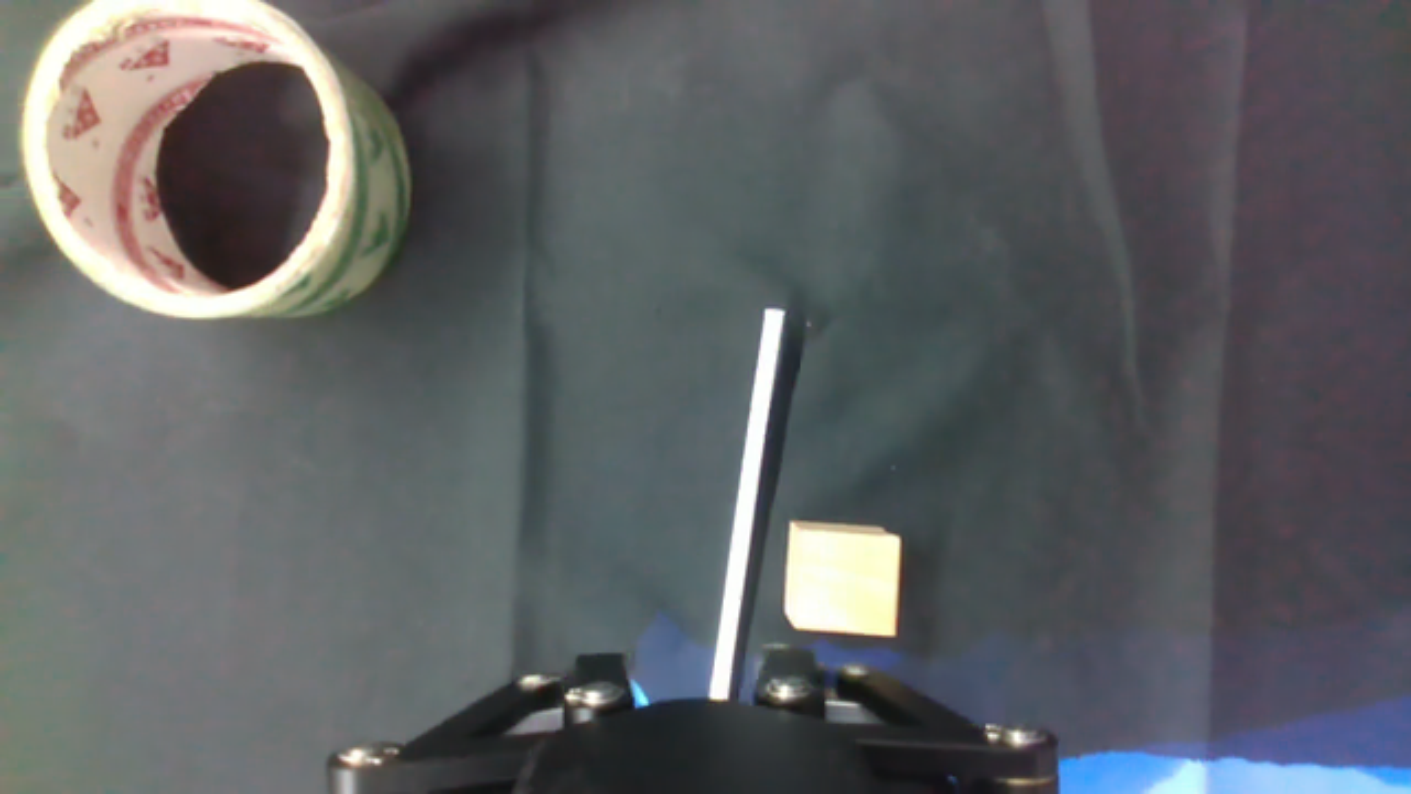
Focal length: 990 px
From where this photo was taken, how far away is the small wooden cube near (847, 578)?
~29.5 cm.
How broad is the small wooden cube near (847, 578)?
~3.4 cm.
